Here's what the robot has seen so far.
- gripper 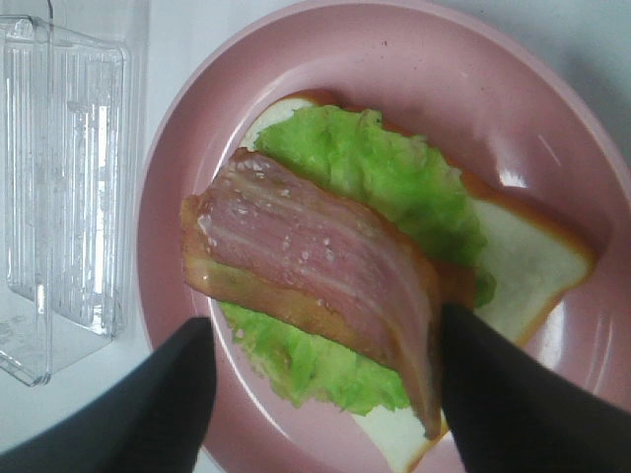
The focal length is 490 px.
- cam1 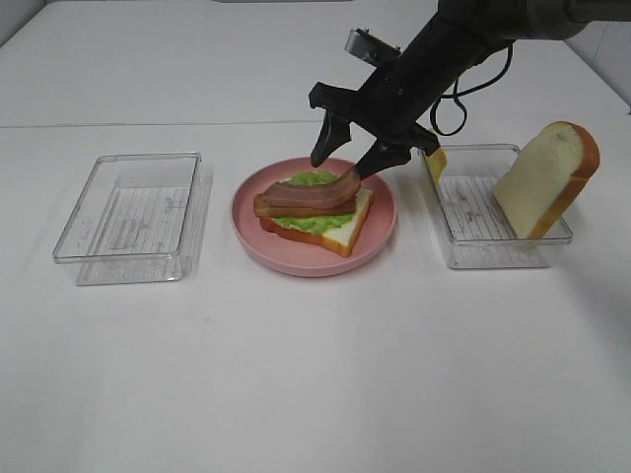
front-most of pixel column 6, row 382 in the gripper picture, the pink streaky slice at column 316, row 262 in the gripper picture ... pink streaky slice at column 316, row 262 in the gripper picture
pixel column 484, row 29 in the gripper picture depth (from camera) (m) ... 0.140
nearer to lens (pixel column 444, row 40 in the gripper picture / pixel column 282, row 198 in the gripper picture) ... pixel column 444, row 40 in the gripper picture
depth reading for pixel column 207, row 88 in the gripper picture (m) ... 0.204
